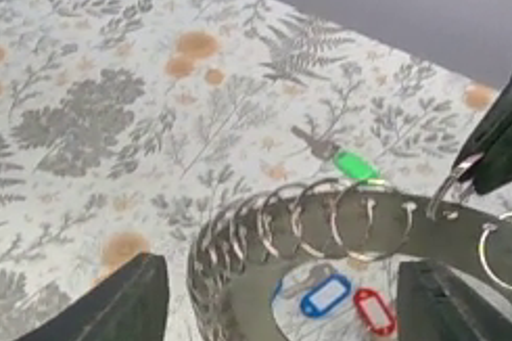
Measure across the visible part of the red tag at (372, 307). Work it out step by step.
Real size ≈ 4.4 cm
Edge pixels: (363, 289), (387, 336)
Apparent size = √((387 - 363)² + (336 - 289)²) = 53 px
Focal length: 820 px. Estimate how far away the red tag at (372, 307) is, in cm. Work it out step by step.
Depth = focal length × real size / apparent size = 820 × 4.4 / 53 = 68.1 cm
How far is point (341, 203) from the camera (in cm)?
22.5
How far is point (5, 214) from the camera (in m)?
0.704
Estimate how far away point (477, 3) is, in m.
0.863
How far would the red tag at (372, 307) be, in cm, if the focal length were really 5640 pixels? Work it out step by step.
Depth = focal length × real size / apparent size = 5640 × 4.4 / 53 = 468.2 cm
